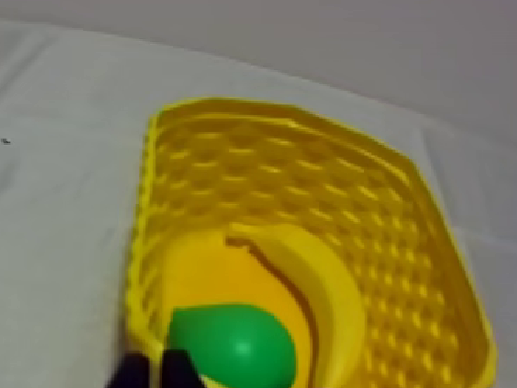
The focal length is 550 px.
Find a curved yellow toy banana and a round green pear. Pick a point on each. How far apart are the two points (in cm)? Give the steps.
Curved yellow toy banana: at (316, 281), depth ~ 35.5 cm
Round green pear: at (235, 347), depth ~ 26.8 cm
Gap across the image ~ 6.9 cm
Depth gap = 35.5 - 26.8 = 8.7 cm
Total distance = sqrt(gap across the image**2 + depth gap**2) = sqrt(6.9**2 + 8.7**2) = 11.1 cm
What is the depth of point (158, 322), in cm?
32.6
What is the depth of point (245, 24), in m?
0.60
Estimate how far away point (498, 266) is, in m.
0.44
